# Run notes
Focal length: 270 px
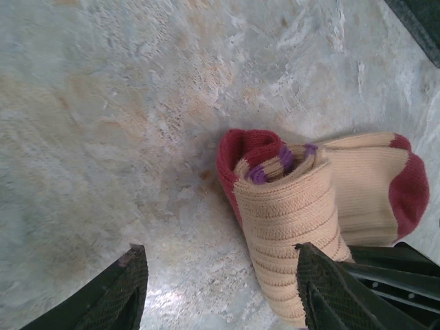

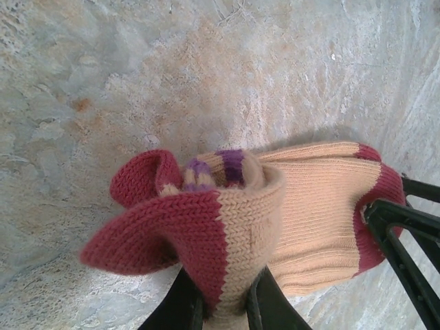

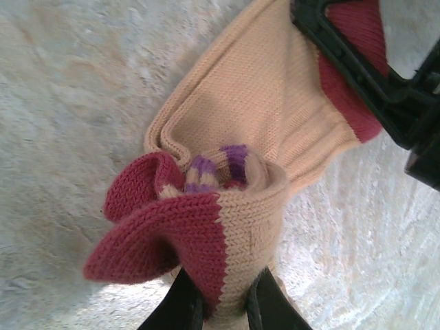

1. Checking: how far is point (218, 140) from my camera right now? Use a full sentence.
The range from the camera to point (218, 140) is 11.5 cm.
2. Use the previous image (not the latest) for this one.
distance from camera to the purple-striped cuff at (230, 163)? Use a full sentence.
Relative to the camera, the purple-striped cuff at (230, 163) sits at a depth of 10.3 cm.
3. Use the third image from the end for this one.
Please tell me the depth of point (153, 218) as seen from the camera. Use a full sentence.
Relative to the camera, point (153, 218) sits at a depth of 11.4 cm.
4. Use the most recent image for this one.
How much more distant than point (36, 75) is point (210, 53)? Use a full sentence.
Compared with point (36, 75), point (210, 53) is farther from the lens by 2.4 cm.
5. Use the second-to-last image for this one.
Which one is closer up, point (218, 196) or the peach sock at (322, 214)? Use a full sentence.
Measured from the camera, the closer of point (218, 196) and the peach sock at (322, 214) is point (218, 196).
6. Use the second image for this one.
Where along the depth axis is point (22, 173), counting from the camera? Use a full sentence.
The z-distance from the camera to point (22, 173) is 8.1 cm.
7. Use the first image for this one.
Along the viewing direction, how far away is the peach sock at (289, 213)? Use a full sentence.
The distance between the lens and the peach sock at (289, 213) is 11.1 cm.
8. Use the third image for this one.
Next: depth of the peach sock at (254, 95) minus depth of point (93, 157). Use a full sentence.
The offset in depth of the peach sock at (254, 95) relative to point (93, 157) is 2.4 cm.
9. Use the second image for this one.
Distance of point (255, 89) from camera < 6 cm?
no
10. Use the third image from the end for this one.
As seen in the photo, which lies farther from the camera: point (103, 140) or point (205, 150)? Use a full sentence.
Between point (103, 140) and point (205, 150), the more distant from the lens is point (205, 150).
